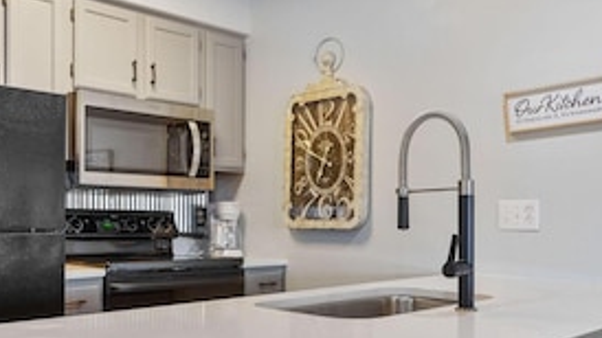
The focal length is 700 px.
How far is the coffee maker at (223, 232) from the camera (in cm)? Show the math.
Opposite edges: (225, 200), (225, 256)
Physical span: about 30.5 cm
Span in the image = 256 - 200 = 56 px
Distance = focal length * physical span / span in the image = 700 * 30.5 / 56 = 381.2 cm
